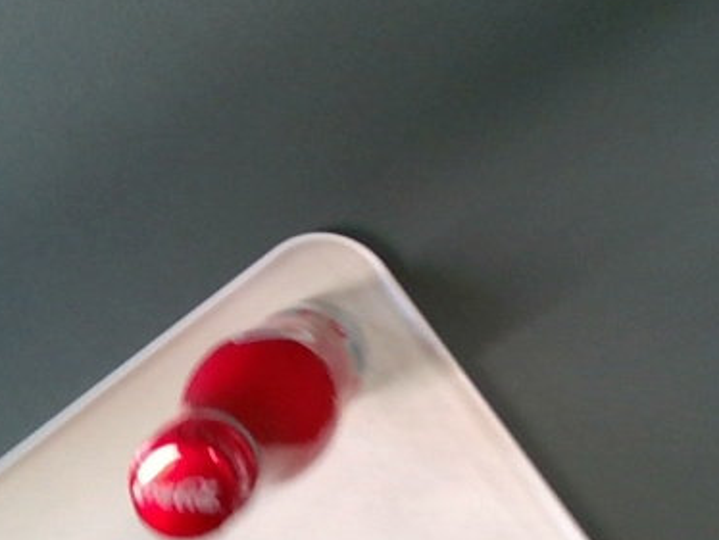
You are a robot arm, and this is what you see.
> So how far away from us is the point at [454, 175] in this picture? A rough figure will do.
34cm
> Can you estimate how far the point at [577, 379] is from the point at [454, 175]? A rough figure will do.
11cm
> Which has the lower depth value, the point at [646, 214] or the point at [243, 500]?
The point at [243, 500]
